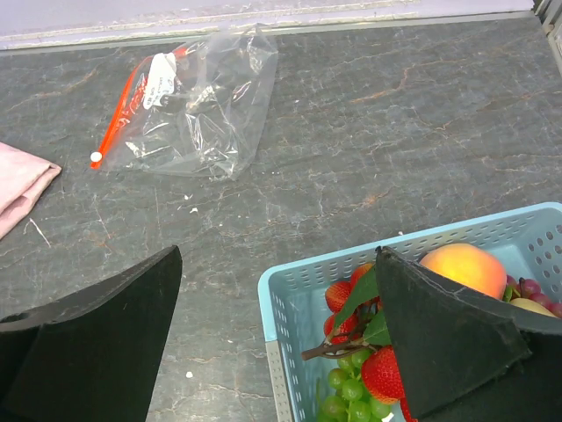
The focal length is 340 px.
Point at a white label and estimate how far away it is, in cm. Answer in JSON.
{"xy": [162, 66], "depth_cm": 51.7}
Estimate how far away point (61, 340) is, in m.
0.068
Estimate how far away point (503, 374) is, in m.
0.065
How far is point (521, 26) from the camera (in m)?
0.527
